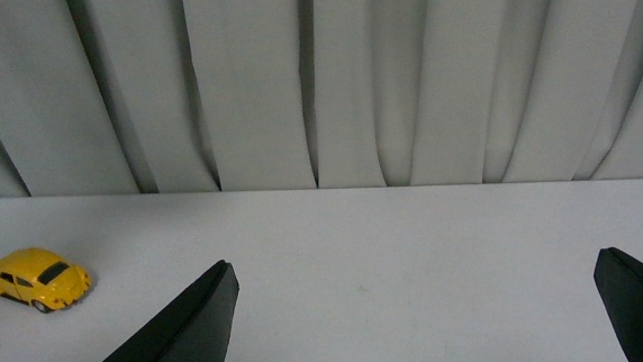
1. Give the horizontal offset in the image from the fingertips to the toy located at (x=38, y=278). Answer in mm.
Left by 309 mm.
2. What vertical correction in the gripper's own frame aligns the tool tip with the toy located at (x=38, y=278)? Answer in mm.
Down by 231 mm.
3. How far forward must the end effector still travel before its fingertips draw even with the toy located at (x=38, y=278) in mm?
227 mm.
